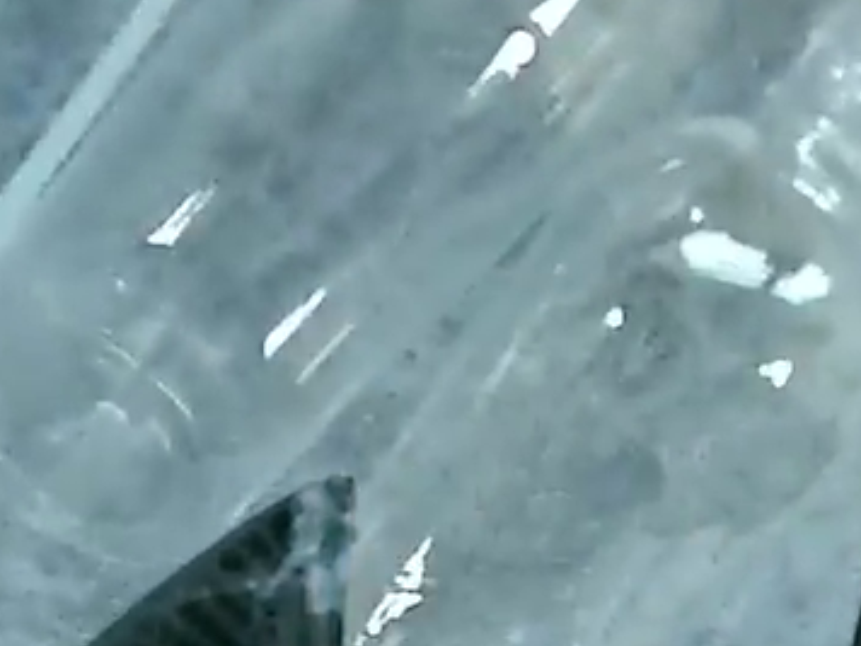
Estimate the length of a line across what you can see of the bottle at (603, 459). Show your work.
Real size: about 4.6 cm
Opposite edges: (458, 353), (735, 556)
Apparent size = sqrt((735 - 458)^2 + (556 - 353)^2) = 343 px
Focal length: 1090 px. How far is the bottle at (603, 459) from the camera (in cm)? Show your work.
Depth = focal length * real size / apparent size = 1090 * 4.6 / 343 = 14.6 cm
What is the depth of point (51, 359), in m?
0.154
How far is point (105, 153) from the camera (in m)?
0.145
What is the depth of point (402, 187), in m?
0.139
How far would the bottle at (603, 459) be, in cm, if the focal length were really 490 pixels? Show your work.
Depth = focal length * real size / apparent size = 490 * 4.6 / 343 = 6.6 cm
